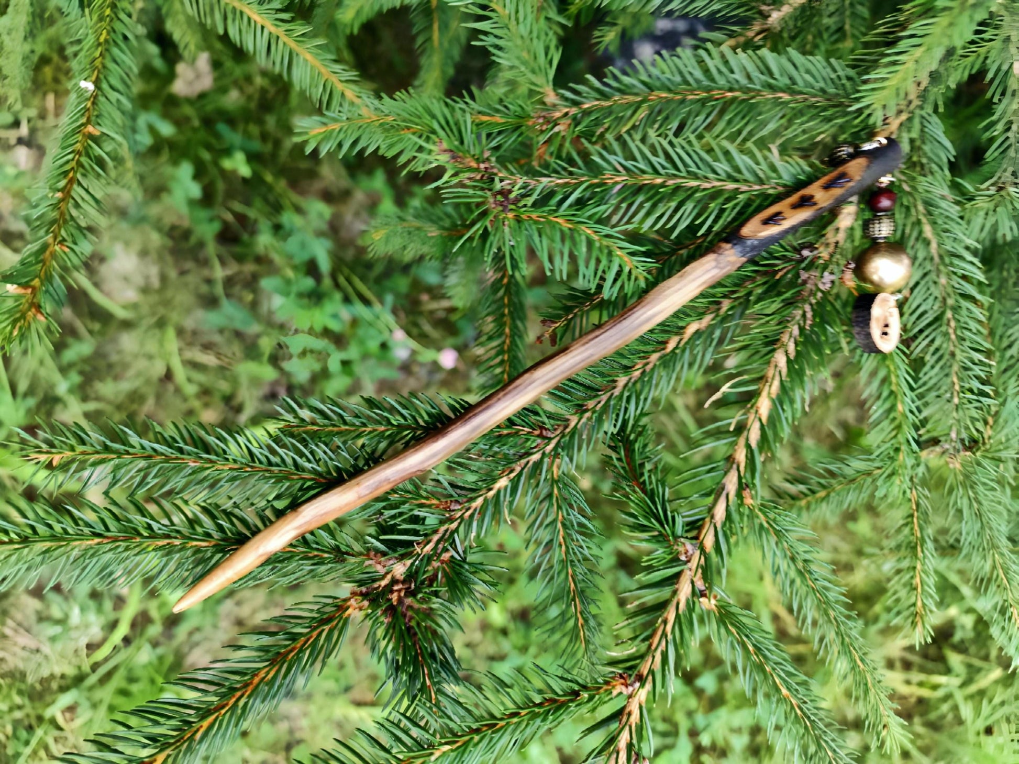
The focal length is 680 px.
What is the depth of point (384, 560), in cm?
15.5
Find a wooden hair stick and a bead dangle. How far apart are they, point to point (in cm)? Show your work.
Wooden hair stick: at (561, 362), depth ≈ 15.5 cm
Bead dangle: at (876, 267), depth ≈ 16.5 cm
Gap in the image plane ≈ 8.1 cm
Depth gap = 16.5 - 15.5 = 1.0 cm
Distance = √(gap in the image plane² + depth gap²) = √(8.1² + 1.0²) = 8.2 cm
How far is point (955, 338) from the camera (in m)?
0.176
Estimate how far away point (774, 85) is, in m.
0.165
